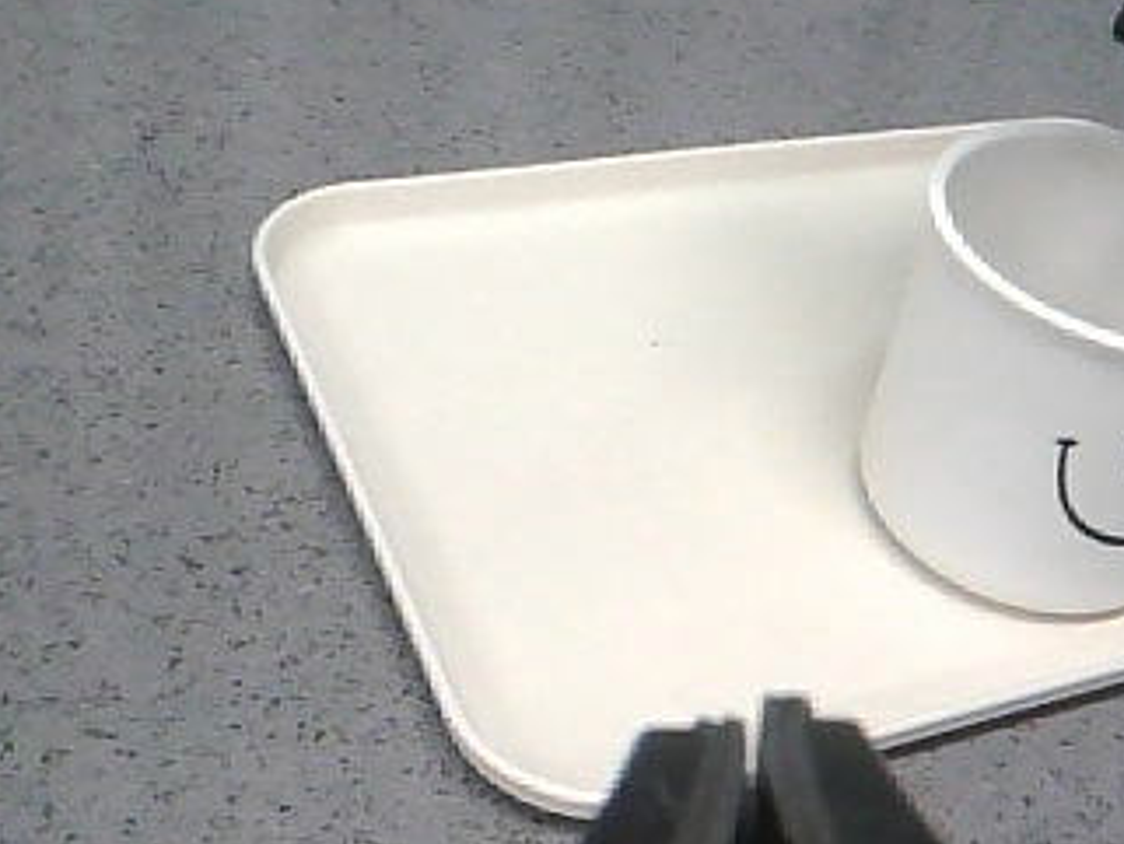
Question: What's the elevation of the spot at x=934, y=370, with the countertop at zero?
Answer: Its height is 5.9 centimeters.

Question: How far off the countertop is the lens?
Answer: The camera is at 28.4 centimeters.

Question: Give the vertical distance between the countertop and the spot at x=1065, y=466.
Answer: It's 5.4 centimeters up.

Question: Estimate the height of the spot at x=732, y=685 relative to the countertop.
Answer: It's 0.0 centimeters up.

